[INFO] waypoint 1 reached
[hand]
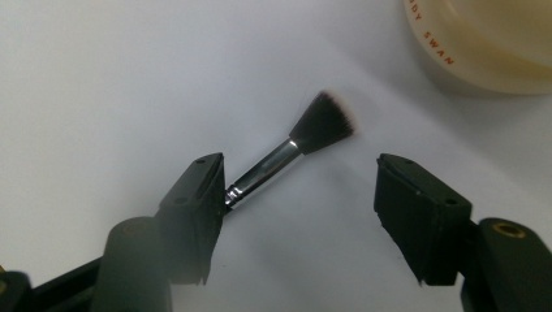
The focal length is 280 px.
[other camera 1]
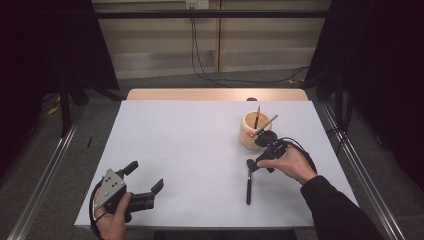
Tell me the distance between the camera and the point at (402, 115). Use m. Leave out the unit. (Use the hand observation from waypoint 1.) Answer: 0.140
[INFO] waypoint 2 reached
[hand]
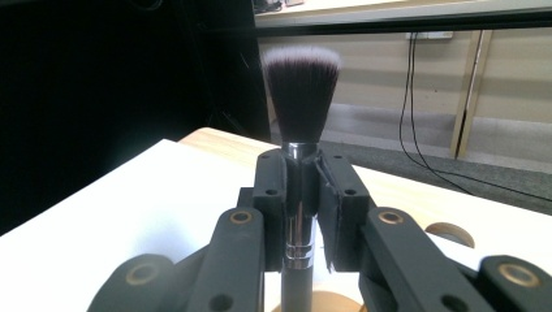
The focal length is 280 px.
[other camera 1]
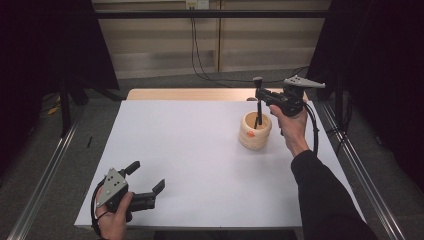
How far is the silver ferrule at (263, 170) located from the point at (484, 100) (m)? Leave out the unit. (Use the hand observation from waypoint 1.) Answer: 0.112
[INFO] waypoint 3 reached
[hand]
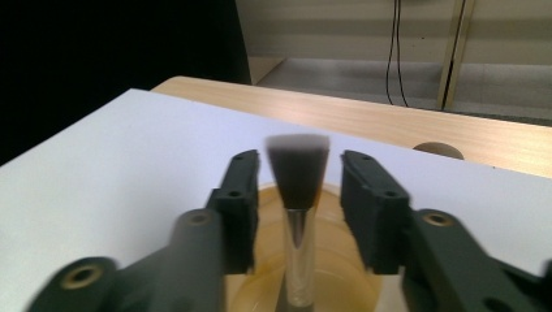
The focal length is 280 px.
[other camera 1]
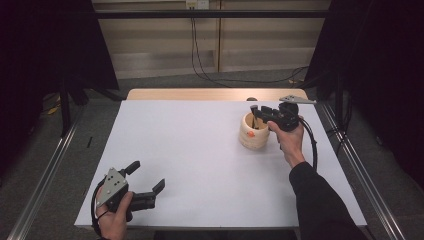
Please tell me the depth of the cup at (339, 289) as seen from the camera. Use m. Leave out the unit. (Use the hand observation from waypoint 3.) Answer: 0.176
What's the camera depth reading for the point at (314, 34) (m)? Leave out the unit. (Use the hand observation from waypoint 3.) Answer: 1.437
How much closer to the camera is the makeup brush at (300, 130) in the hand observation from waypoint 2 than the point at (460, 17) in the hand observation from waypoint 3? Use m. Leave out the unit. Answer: 1.010
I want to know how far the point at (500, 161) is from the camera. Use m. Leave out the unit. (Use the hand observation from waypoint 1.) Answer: 0.134
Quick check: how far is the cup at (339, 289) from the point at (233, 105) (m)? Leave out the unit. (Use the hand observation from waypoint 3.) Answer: 0.346
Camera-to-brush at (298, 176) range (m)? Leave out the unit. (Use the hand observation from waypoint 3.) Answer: 0.091
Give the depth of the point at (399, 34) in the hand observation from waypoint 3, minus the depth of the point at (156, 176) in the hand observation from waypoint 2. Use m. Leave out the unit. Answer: 0.739
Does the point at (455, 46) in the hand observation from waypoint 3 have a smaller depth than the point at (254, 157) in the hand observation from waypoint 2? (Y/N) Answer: N
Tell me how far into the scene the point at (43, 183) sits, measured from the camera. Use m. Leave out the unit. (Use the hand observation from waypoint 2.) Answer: 1.021
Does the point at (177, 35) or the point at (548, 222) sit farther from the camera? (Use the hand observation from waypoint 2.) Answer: point at (177, 35)
